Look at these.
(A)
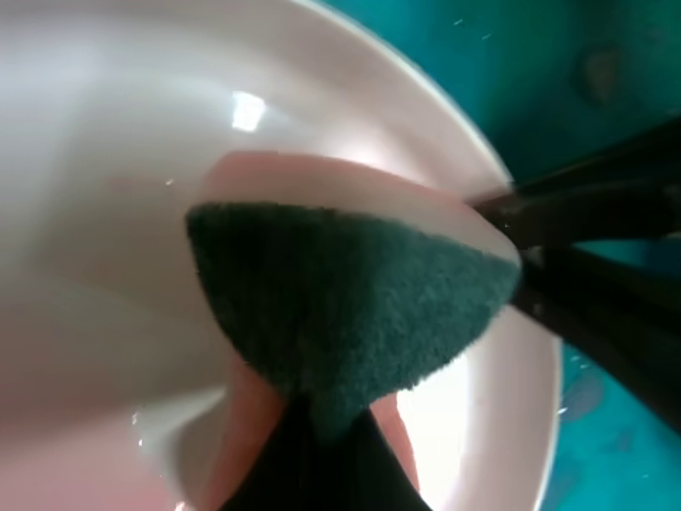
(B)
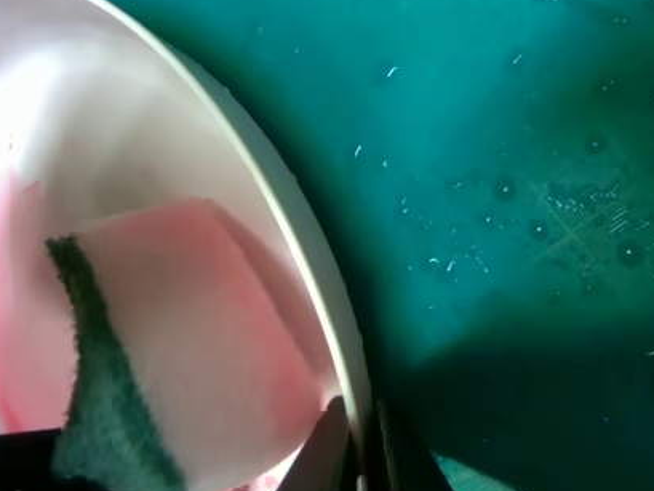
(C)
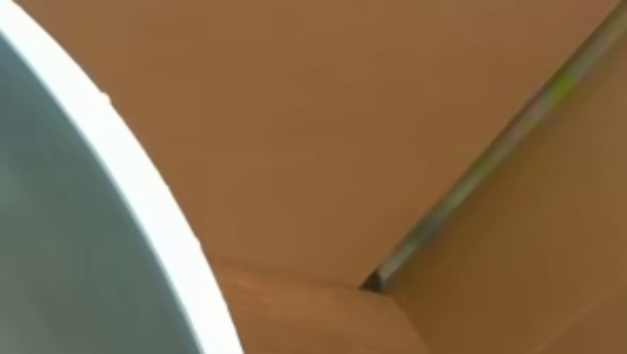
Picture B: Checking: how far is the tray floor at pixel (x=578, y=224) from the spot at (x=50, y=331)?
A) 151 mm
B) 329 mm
A
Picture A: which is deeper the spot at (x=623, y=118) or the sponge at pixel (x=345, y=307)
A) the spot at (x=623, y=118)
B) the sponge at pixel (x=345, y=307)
A
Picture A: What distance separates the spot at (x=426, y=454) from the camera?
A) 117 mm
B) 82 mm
A
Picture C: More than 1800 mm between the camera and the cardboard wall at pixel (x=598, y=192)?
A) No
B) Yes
A
